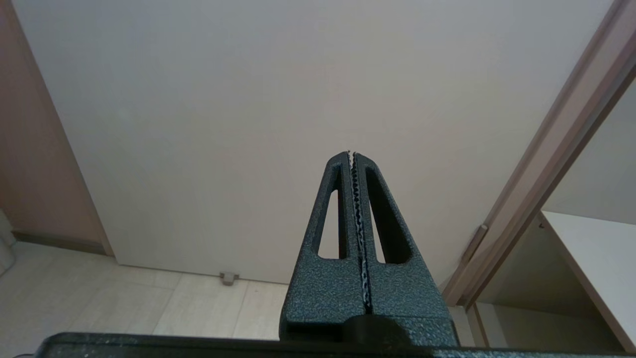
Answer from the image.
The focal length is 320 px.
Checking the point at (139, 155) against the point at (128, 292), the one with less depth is the point at (139, 155).
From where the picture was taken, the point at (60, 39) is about 551 mm away.
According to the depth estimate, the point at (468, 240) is 784 mm from the camera.
